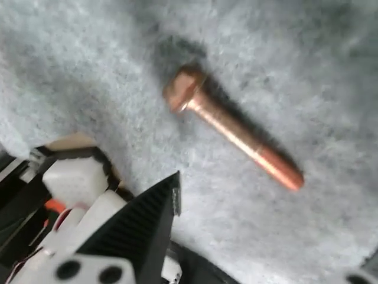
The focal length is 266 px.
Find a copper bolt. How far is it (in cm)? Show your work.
Position in the image: (230, 127)
Edges: (171, 80), (294, 162)
Size in pixels = sqrt((294 - 171)**2 + (162 - 80)**2) = 148 px
Real size ~ 6.6 cm
Distance from the camera = focal length * real size / size in pixels = 266 * 6.6 / 148 = 11.9 cm
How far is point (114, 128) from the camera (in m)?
0.155
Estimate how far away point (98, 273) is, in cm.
7.2
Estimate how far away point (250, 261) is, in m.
0.197
